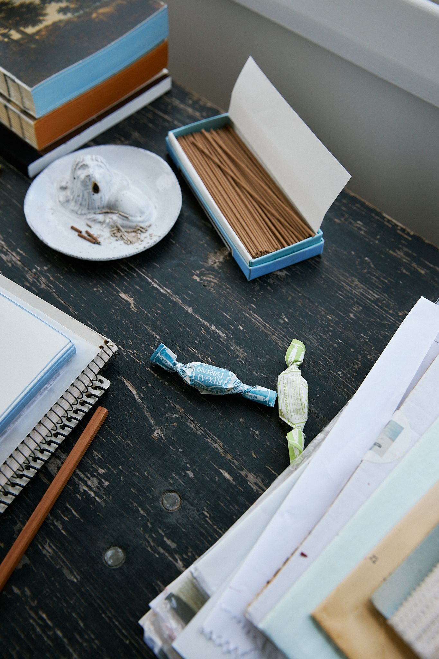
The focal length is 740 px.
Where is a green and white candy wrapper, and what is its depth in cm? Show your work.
Pixel: (293, 398)
Endpoints: (293, 338), (293, 460)
Size in the image = 460 − 338 = 122 px
True size ≈ 7.2 cm
Distance = focal length × true size ÷ size in the image = 740 × 7.2 ÷ 122 = 43.7 cm
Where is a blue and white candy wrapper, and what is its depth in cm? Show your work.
Pixel: (210, 377)
Endpoints: (151, 355), (275, 401)
Size in the image = √((275 − 151)² + (401 − 355)²) = 132 px
True size ≈ 7.8 cm
Distance = focal length × true size ÷ size in the image = 740 × 7.8 ÷ 132 = 43.7 cm
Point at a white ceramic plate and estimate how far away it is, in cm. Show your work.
Pixel: (64, 218)
Endpoints: (27, 221), (178, 186)
Size in the image = √((178 − 27)² + (221 − 186)²) = 155 px
True size ≈ 10.7 cm
Distance = focal length × true size ÷ size in the image = 740 × 10.7 ÷ 155 = 51.1 cm
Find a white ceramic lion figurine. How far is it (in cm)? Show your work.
Pixel: (102, 191)
Endpoints: (61, 180), (152, 212)
Size in the image = √((152 − 61)² + (212 − 180)²) = 96 px
True size ≈ 6.5 cm
Distance = focal length × true size ÷ size in the image = 740 × 6.5 ÷ 96 = 50.1 cm
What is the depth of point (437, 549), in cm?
35.4
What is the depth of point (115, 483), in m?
0.420
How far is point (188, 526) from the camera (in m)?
0.409
